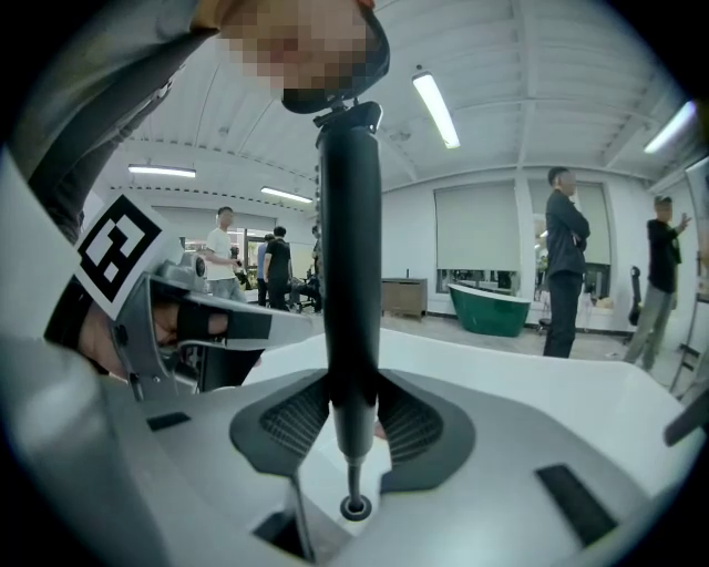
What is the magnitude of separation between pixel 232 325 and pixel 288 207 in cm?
528.0

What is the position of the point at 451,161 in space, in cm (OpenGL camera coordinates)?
(164.6, 211.5, -226.3)

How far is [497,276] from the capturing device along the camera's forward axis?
232.7cm

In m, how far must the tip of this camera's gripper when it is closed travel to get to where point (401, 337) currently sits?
0.692

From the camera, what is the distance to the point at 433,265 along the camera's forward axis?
296.6cm

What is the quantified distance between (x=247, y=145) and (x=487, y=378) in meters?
3.408

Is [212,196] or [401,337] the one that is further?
[212,196]

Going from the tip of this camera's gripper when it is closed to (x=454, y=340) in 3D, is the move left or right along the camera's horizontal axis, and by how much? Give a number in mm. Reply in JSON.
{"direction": "right", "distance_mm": 1267}

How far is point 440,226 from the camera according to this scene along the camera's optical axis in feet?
9.278

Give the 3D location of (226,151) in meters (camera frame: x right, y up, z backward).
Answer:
(-1.986, 2.030, -1.755)

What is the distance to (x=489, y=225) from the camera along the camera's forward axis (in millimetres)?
2311

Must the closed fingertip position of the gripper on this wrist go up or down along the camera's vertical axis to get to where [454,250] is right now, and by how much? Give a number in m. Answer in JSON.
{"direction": "up", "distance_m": 0.641}

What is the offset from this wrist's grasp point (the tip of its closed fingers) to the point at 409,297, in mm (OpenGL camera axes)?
(889, -180, -2572)

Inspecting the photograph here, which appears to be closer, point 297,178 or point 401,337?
point 401,337

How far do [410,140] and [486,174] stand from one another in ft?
5.031

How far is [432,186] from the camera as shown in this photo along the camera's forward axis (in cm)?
278.0

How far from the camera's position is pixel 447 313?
2.824m

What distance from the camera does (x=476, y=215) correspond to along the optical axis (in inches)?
95.10

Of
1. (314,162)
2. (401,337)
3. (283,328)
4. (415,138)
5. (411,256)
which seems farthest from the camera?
(411,256)

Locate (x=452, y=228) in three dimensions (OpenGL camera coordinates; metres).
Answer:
(1.752, 0.994, -2.702)

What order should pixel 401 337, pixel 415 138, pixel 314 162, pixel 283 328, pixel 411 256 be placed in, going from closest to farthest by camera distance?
pixel 283 328 → pixel 401 337 → pixel 415 138 → pixel 314 162 → pixel 411 256

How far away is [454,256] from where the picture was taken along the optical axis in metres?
2.738

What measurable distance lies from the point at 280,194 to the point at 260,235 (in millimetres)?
1752

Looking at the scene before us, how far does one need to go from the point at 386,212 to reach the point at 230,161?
3041 millimetres

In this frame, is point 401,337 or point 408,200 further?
point 408,200

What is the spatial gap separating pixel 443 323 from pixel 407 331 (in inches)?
29.07

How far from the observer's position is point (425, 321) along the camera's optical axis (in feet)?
8.710
